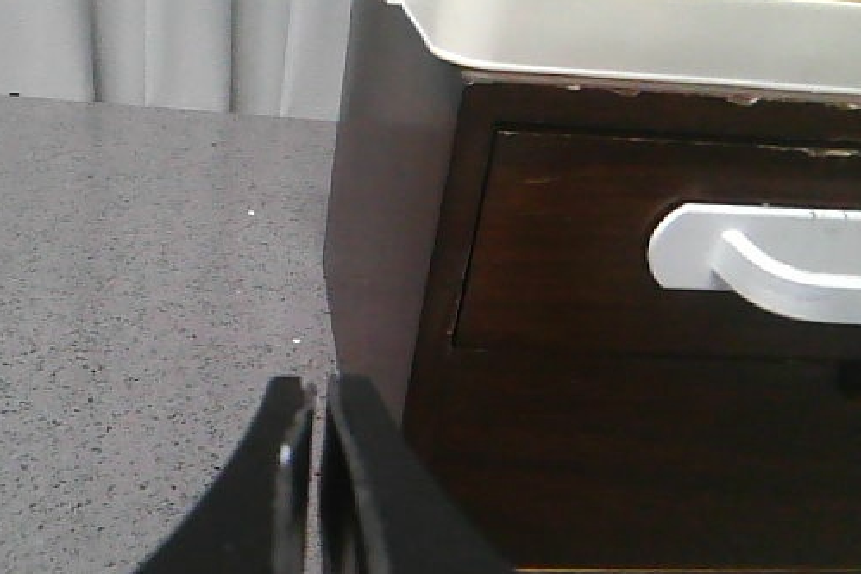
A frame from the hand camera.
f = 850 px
Q1. Would panning the wrist camera slightly right bring the white curved handle nearer the image centre?
A1. Yes.

Q2. Measuring x from the photo's centre, increasing to the left, is the white curved handle's horizontal error positive or negative?
A2. Negative.

